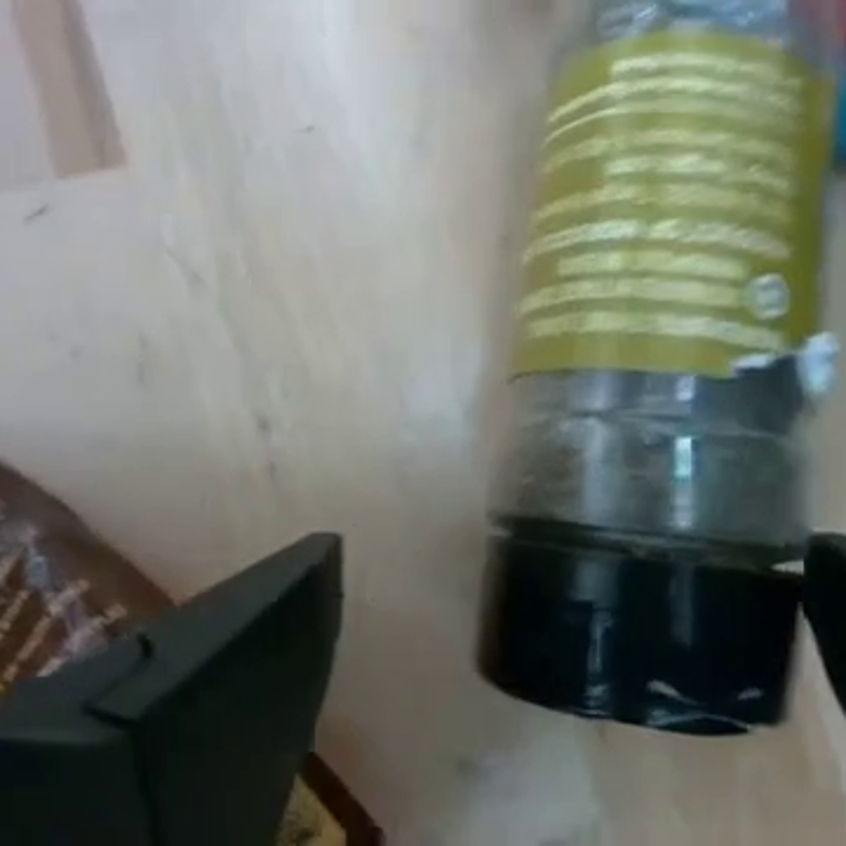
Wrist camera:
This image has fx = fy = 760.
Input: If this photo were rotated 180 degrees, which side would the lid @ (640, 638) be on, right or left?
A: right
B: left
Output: B
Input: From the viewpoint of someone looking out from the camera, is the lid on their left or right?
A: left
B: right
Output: B
